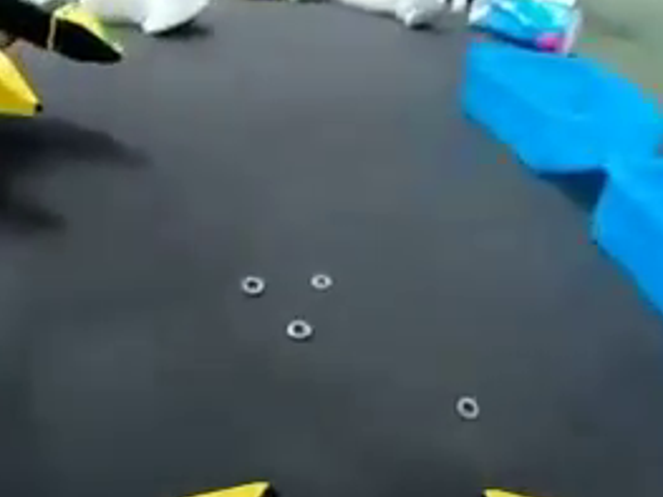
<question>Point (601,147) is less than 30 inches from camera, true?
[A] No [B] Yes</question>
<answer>B</answer>
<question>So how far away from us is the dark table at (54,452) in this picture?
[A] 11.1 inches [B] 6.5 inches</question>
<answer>B</answer>
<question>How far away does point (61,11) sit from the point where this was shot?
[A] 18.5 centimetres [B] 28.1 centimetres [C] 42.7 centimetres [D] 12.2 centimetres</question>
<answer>B</answer>
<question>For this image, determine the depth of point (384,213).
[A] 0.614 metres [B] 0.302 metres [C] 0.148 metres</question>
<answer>B</answer>
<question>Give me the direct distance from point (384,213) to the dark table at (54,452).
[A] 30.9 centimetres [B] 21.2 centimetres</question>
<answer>B</answer>
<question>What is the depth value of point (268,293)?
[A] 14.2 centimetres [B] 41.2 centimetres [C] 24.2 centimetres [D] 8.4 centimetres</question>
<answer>C</answer>
